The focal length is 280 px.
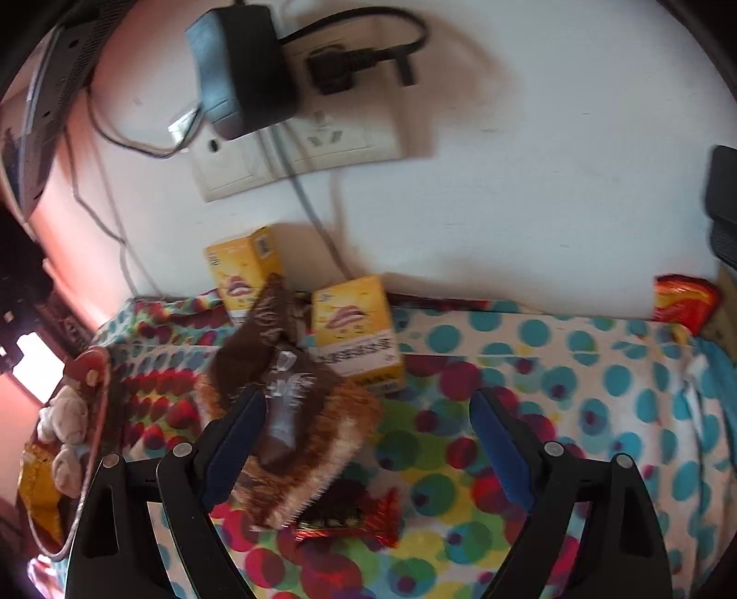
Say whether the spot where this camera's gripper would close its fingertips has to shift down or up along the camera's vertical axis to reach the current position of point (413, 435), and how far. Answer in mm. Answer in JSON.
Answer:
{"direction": "down", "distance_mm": 33}

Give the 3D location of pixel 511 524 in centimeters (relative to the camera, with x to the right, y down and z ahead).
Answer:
(7.2, 10.6, 9.9)

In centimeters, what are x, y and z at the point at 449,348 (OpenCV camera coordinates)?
(5.5, 2.4, 18.5)

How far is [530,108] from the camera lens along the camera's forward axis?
9.6 cm

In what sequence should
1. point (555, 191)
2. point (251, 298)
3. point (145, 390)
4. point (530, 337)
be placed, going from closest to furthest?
point (555, 191), point (530, 337), point (251, 298), point (145, 390)

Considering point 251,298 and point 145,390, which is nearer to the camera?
point 251,298

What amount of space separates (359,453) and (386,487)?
0.026 meters

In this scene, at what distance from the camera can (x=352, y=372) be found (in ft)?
0.510

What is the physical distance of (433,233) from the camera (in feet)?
0.569

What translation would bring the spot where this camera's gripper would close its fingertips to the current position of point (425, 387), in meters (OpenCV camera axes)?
(0.035, 0.010, 0.040)

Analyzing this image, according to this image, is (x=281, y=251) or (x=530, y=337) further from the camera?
(x=281, y=251)

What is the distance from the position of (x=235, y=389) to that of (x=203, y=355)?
0.479 feet

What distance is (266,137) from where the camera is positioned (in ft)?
0.463

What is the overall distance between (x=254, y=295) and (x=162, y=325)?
17.7 cm

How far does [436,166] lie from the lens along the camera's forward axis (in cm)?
14.0

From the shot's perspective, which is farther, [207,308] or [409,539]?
[207,308]

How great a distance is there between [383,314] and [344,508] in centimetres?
11.7

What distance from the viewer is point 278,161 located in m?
0.153

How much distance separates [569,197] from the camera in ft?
0.402

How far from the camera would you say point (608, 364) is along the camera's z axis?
13.7 centimetres

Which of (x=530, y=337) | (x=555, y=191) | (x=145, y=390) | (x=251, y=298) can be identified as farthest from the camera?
(x=145, y=390)

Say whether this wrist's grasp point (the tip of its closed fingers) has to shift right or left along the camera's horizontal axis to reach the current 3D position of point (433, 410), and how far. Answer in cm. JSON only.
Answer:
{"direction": "right", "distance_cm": 3.8}

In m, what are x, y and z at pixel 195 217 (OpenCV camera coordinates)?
(-0.163, -0.090, 0.220)

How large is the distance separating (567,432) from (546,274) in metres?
0.104

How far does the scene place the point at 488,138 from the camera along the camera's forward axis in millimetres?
118

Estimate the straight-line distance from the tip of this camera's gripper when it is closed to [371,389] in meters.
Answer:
0.036

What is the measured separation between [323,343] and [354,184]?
10.1 cm
